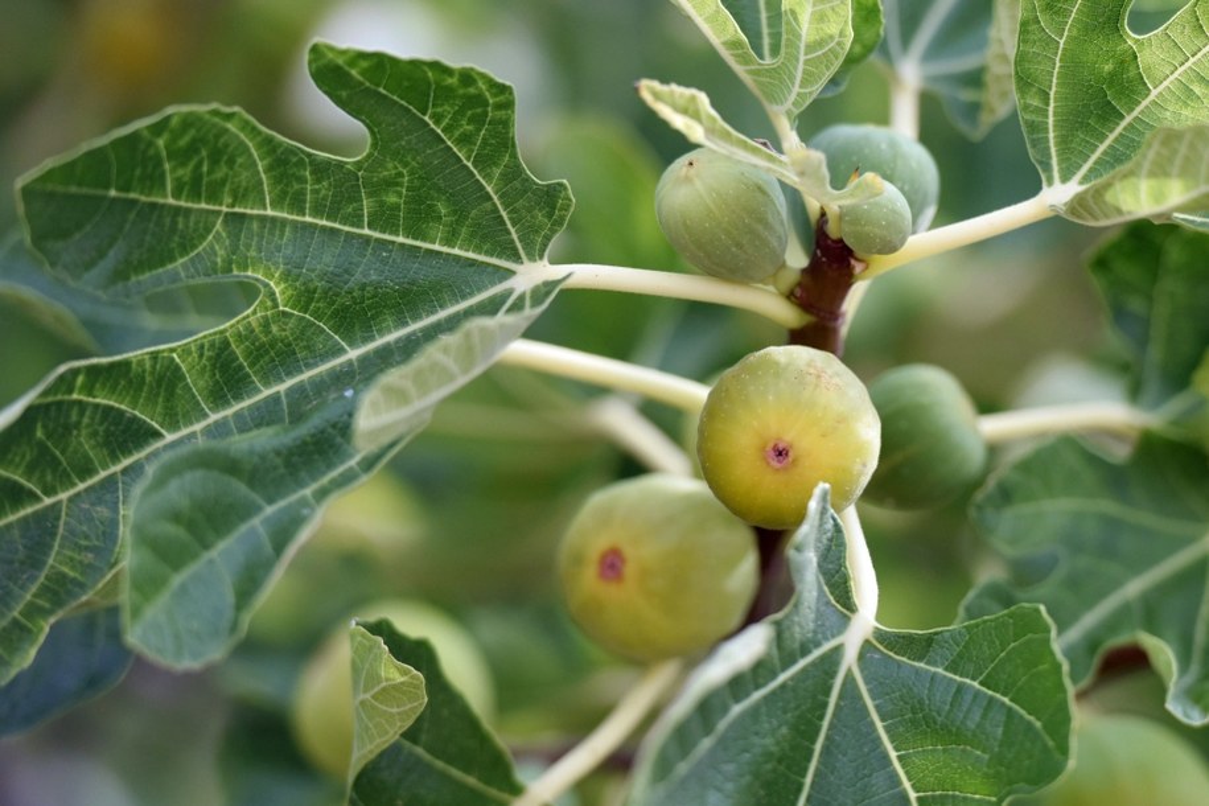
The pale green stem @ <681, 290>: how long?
Approximately 4.7 cm
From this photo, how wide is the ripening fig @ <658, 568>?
Approximately 3.9 cm
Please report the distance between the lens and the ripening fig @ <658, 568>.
Approximately 39.9 cm
